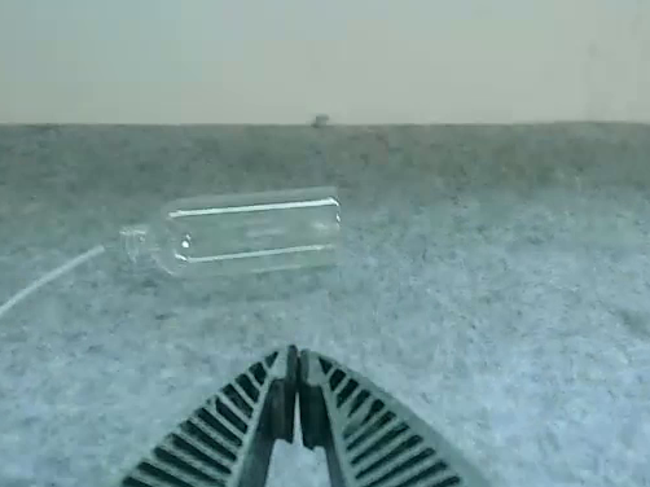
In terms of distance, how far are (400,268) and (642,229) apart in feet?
0.483

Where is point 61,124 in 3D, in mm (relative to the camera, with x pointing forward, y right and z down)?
(446, -198, -89)

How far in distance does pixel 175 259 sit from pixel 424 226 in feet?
0.463

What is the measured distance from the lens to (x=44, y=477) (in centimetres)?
21.8

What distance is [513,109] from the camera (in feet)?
1.432

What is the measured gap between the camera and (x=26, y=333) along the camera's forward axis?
0.276 metres

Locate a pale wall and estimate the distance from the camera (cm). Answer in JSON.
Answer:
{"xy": [326, 29], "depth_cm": 40.5}

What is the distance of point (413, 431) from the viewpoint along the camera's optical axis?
0.097m

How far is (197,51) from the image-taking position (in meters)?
0.417

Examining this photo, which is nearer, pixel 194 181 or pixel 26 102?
pixel 194 181

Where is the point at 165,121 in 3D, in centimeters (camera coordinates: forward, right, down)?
(44.8, -12.1, -9.3)

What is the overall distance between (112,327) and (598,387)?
0.220 meters

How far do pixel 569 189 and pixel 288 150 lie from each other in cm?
18.9

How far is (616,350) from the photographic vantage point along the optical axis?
0.262 metres

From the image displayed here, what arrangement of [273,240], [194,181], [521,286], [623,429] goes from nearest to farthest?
[623,429] < [521,286] < [273,240] < [194,181]

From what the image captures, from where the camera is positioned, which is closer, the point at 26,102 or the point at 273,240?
the point at 273,240

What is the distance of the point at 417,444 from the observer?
0.316 ft

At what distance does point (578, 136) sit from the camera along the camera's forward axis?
42.4 cm
